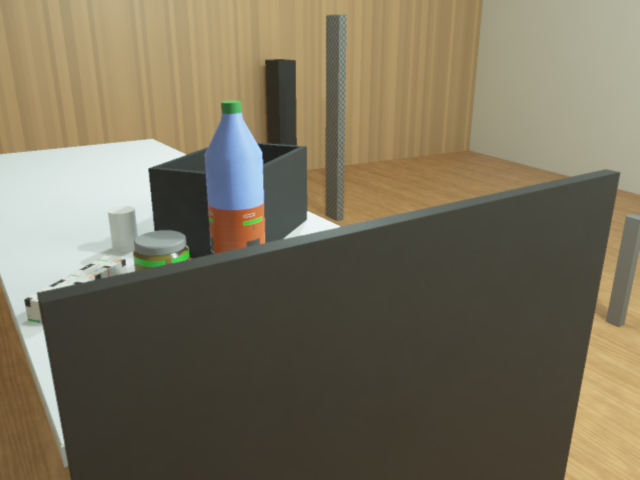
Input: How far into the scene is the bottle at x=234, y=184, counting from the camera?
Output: about 87.1 cm
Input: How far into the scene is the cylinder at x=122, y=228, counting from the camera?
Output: about 112.4 cm
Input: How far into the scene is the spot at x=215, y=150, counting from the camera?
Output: about 86.6 cm
